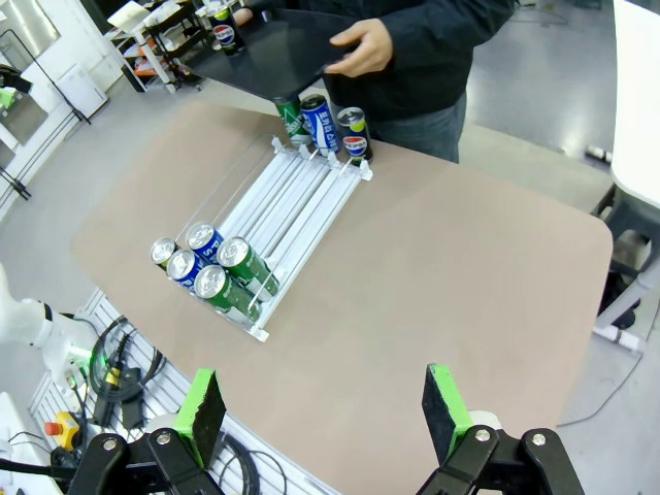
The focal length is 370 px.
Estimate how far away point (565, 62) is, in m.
2.00
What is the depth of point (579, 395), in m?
1.17
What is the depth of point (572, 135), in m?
1.71
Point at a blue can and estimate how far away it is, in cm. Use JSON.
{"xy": [204, 239], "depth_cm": 55.2}
